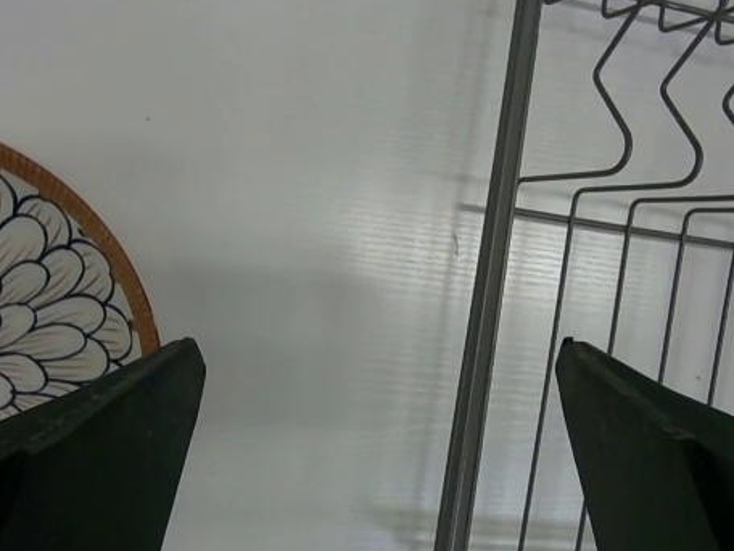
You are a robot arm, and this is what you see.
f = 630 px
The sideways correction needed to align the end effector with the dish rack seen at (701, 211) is seventeen centimetres to the right.
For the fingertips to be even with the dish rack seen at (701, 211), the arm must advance sixteen centimetres.
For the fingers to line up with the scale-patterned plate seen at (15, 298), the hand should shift sixteen centimetres to the left.
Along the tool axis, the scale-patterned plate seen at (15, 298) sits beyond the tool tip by nine centimetres.
